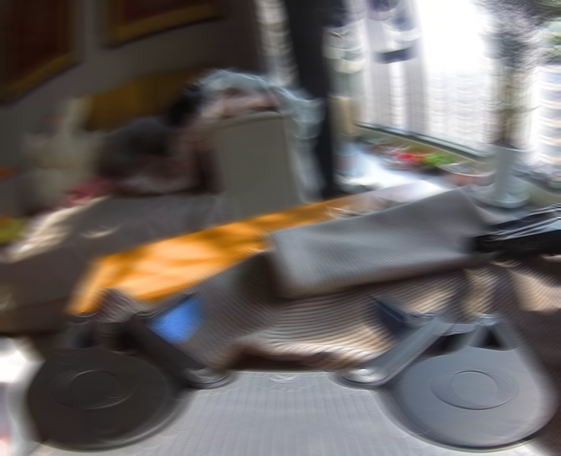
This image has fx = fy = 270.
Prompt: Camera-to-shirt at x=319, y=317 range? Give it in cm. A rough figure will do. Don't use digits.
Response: Nineteen centimetres.

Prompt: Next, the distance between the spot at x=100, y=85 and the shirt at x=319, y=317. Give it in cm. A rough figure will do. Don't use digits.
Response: One hundred sixty-seven centimetres.

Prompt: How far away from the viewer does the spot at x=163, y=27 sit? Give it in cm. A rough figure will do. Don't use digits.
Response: One hundred ten centimetres.

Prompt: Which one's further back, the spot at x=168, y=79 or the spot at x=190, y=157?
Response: The spot at x=168, y=79.

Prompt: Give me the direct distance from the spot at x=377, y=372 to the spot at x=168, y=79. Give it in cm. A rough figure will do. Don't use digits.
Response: One hundred fifty-four centimetres.

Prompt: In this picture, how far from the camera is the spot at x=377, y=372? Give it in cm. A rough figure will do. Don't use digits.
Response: Six centimetres.

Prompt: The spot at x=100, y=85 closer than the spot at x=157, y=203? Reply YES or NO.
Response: NO.

